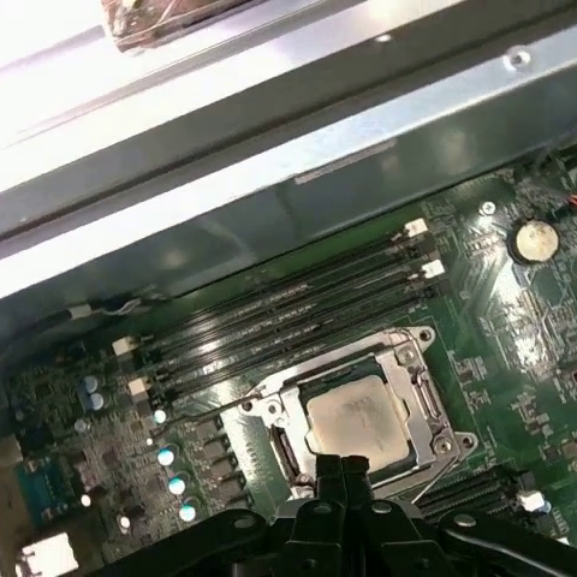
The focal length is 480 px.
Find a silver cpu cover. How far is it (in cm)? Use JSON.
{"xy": [363, 397], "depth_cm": 22.5}
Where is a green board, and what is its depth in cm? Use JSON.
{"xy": [512, 323], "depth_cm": 23.2}
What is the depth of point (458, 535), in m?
0.103
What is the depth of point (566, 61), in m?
0.087
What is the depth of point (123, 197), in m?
0.089
